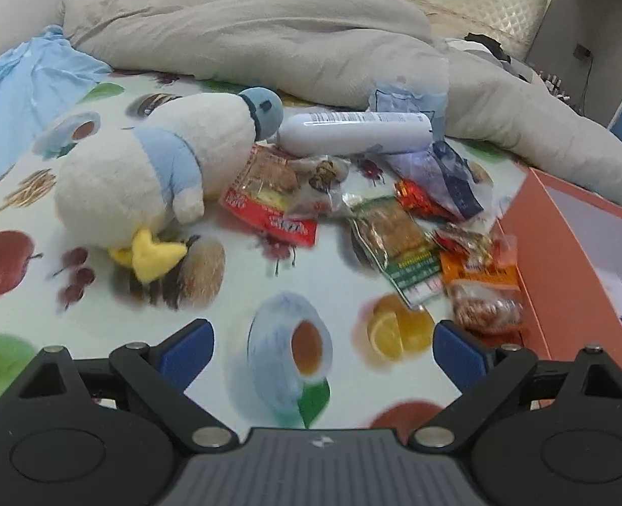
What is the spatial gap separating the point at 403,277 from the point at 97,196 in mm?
292

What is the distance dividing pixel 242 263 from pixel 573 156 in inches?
29.12

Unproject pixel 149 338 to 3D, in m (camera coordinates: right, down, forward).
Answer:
(-0.125, 0.066, 0.268)

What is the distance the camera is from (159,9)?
2.002 ft

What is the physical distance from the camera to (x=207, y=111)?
32.2 centimetres

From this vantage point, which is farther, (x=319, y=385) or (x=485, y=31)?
(x=485, y=31)

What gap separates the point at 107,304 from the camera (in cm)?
27.6

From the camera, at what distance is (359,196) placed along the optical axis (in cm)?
45.8

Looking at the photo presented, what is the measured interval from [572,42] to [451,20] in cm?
78.3

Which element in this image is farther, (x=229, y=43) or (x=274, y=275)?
(x=229, y=43)

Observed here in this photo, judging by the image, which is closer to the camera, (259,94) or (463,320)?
(463,320)

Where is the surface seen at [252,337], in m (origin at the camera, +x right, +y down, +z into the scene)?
(-0.046, 0.067, 0.293)

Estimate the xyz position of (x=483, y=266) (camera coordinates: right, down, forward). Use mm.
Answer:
(187, 16, 383)

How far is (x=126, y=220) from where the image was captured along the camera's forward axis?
10.22 inches

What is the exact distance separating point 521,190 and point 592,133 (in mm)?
598

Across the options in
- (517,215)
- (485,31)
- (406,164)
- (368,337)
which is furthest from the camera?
(485,31)

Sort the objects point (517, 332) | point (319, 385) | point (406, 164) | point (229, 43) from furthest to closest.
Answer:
point (229, 43), point (406, 164), point (517, 332), point (319, 385)

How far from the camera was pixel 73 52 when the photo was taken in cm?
57.5

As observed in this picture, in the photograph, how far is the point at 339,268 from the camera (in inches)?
14.48

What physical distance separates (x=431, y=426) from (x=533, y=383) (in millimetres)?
36

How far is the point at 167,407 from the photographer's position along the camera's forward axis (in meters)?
0.068

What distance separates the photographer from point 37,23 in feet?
3.332

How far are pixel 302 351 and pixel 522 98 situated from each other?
0.707 meters
